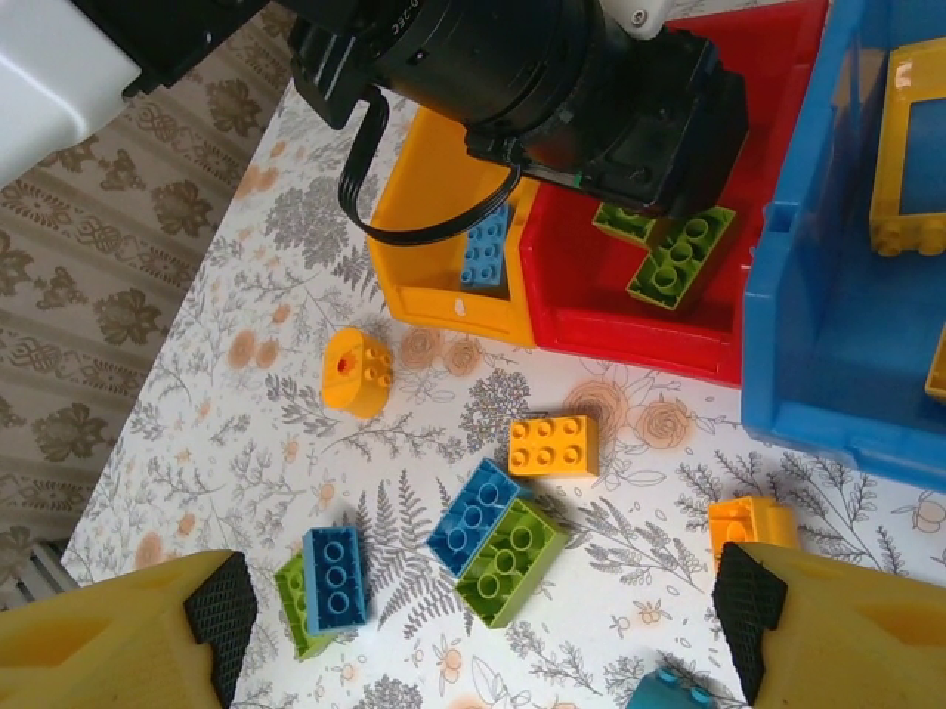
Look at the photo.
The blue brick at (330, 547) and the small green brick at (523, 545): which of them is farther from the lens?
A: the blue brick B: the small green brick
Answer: A
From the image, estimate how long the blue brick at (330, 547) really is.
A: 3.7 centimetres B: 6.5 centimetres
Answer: B
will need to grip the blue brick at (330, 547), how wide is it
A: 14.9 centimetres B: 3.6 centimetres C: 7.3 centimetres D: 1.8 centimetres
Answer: B
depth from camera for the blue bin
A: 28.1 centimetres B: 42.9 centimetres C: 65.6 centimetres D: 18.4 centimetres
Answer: A
